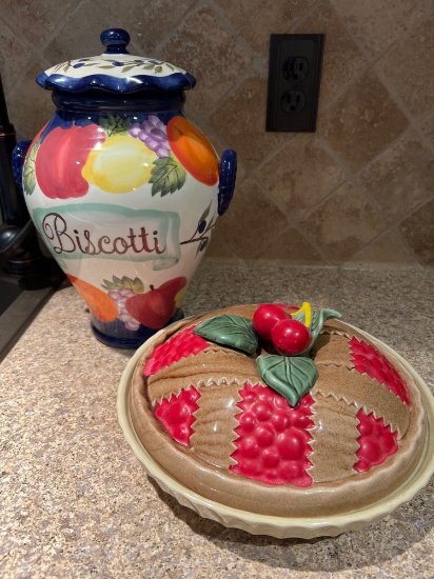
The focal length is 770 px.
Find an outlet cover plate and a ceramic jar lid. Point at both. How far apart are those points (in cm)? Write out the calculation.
Outlet cover plate: at (294, 81), depth ≈ 94.7 cm
Ceramic jar lid: at (116, 71), depth ≈ 70.8 cm
Offset across the image ≈ 19.6 cm
Depth offset = 94.7 − 70.8 = 23.9 cm
Distance = √(offset across the image² + depth offset²) = √(19.6² + 23.9²) = 30.9 cm
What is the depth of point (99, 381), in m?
0.80
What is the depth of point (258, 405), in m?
0.61
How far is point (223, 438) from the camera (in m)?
0.60
